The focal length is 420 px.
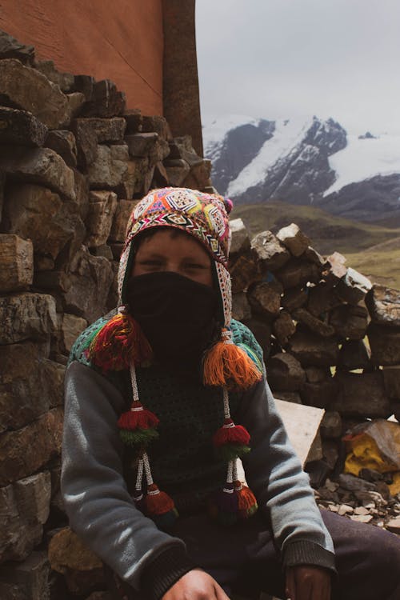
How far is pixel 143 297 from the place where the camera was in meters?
1.28

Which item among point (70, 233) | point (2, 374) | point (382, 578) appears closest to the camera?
point (382, 578)

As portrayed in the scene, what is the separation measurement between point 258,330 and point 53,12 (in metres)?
3.27

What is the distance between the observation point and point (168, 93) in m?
4.56

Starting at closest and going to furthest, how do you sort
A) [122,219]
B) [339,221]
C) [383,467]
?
1. [122,219]
2. [383,467]
3. [339,221]

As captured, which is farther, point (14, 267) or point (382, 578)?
point (14, 267)

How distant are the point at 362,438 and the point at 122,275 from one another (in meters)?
3.93

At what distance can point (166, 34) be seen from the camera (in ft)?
15.3

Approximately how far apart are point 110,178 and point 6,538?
91.0 inches

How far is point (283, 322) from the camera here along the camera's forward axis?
15.3 feet

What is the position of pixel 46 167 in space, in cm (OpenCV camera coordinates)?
(-82, -70, 225)

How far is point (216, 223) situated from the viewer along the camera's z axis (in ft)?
4.58

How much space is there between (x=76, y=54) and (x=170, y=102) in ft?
5.40

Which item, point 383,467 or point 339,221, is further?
point 339,221

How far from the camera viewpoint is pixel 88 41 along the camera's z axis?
321 cm

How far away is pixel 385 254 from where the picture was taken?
12.0 metres

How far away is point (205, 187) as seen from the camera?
14.8 ft

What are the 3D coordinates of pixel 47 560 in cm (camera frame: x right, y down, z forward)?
(-80, 136, 221)

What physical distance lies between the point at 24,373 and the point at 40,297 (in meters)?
0.40

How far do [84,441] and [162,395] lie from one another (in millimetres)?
283

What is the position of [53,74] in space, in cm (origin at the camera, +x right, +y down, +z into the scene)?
(-97, -149, 279)

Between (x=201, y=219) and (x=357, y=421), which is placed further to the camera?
(x=357, y=421)

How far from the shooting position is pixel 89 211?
2865mm
